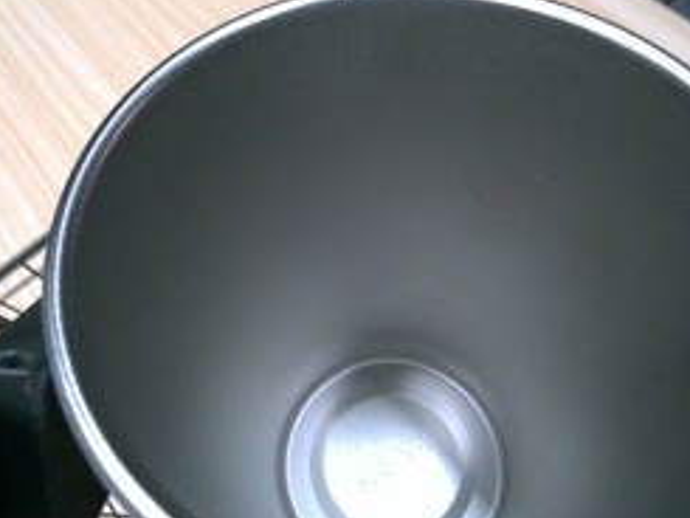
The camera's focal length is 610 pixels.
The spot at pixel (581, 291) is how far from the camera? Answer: Approximately 3.8 in.
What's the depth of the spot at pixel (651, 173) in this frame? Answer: The camera is 3.2 in from the spot at pixel (651, 173).
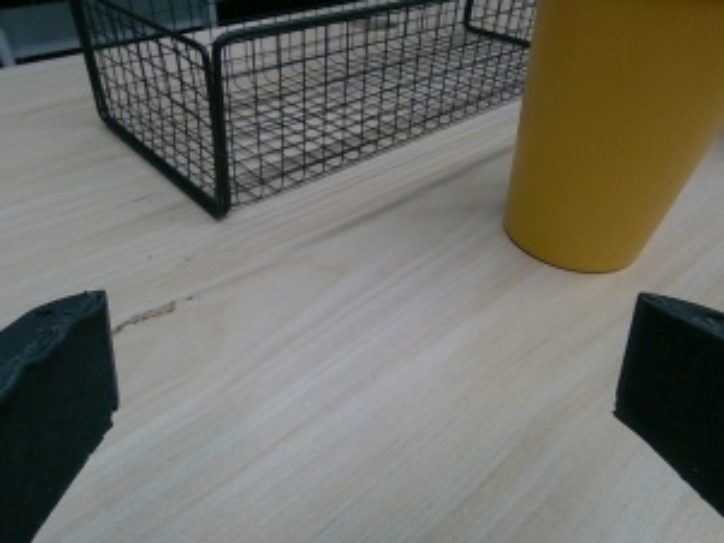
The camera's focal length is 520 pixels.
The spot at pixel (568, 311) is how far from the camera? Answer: Approximately 8.2 in.
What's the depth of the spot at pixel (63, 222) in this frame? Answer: The camera is 9.2 in from the spot at pixel (63, 222).
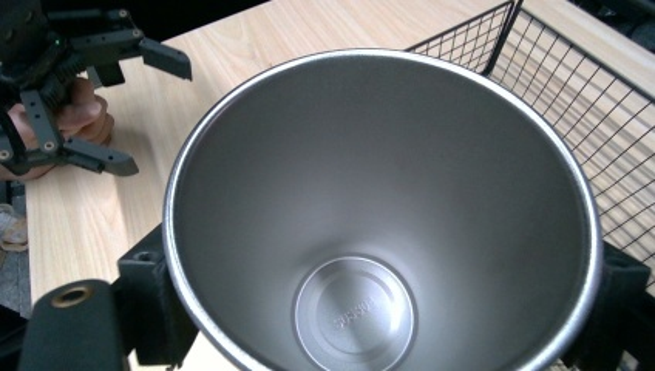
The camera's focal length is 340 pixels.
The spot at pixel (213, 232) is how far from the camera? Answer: Approximately 3.2 in.
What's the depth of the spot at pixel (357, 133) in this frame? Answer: The camera is 3.9 in from the spot at pixel (357, 133).
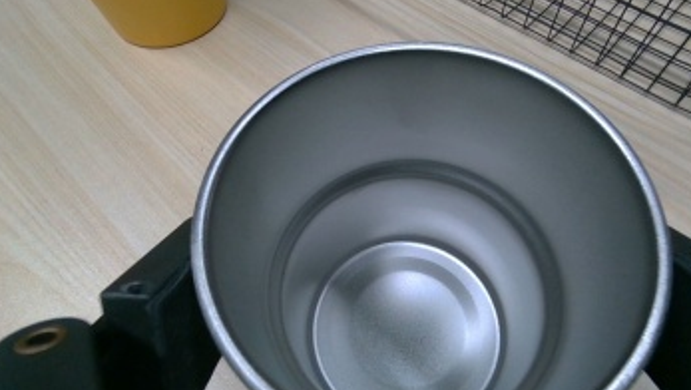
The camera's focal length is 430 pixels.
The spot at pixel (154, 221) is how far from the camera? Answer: Approximately 6.8 in.
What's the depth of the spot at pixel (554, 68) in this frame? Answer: The camera is 7.8 in from the spot at pixel (554, 68).
